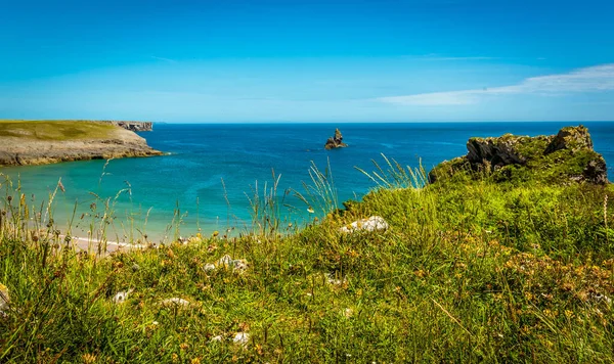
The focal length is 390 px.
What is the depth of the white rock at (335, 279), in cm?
531.8
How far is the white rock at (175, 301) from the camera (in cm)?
440.6
